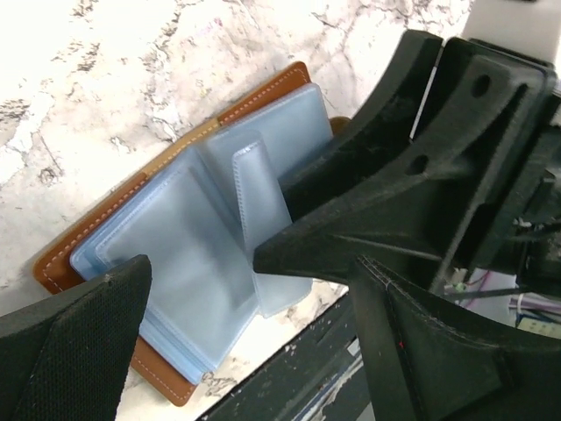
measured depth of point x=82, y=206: 5.8 in
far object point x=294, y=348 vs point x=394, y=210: point x=294, y=348
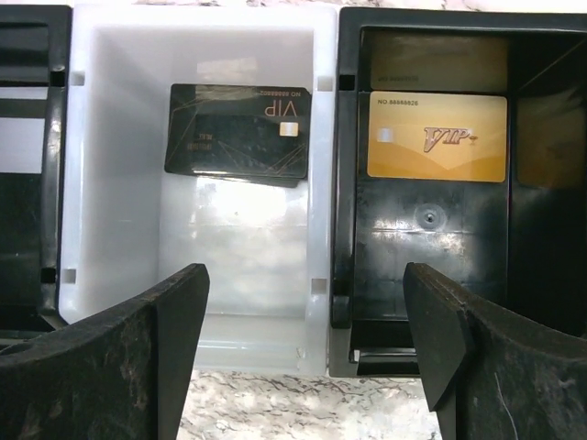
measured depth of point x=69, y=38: 7.4 in
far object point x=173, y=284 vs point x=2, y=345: point x=2, y=345
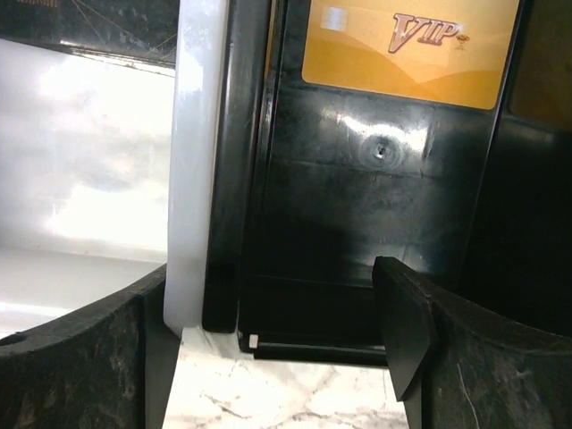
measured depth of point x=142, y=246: 7.2 in
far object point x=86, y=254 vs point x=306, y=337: point x=86, y=254
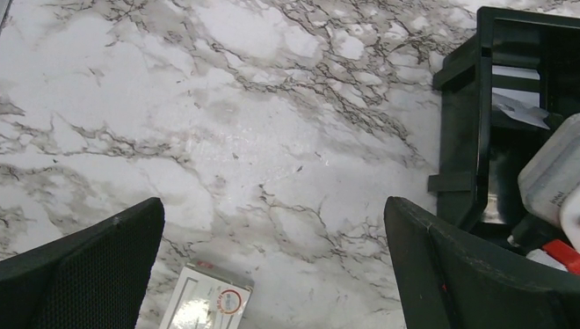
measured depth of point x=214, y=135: 12.7 in
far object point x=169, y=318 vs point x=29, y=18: point x=29, y=18
